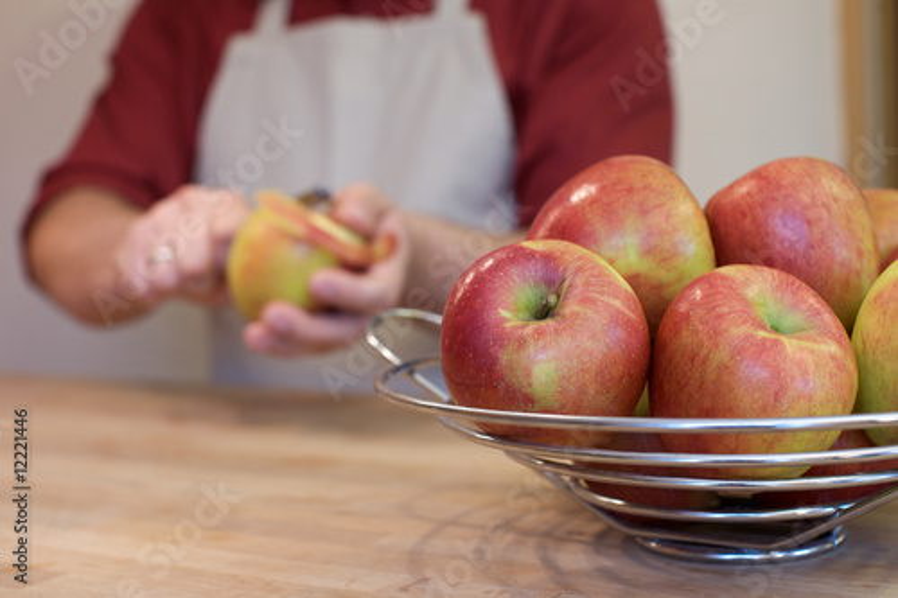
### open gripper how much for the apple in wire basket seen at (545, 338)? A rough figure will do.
3 inches

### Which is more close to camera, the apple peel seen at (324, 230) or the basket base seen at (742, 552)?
The basket base

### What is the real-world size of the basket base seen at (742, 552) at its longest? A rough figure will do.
3 inches

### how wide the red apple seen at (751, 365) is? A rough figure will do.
3 inches

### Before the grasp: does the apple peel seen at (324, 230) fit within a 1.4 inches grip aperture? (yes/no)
Yes

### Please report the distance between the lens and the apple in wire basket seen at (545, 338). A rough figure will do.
20 inches

